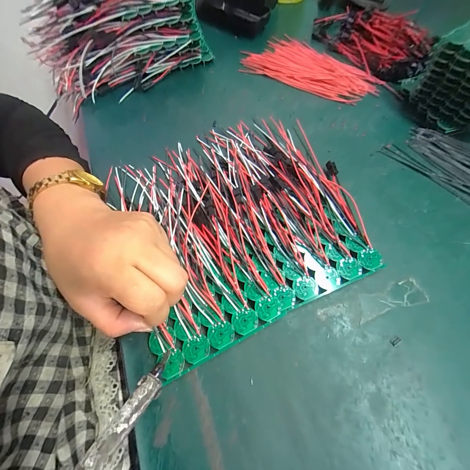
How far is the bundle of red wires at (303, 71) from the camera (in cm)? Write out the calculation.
Edge pixels: (245, 52), (377, 94)
Physical span: about 20.0 cm
Span in the image = sqrt((377 - 245)^2 + (94 - 52)^2) = 139 px
Focal length: about 240 px
Depth = focal length * physical span / span in the image = 240 * 20.0 / 139 = 34.5 cm
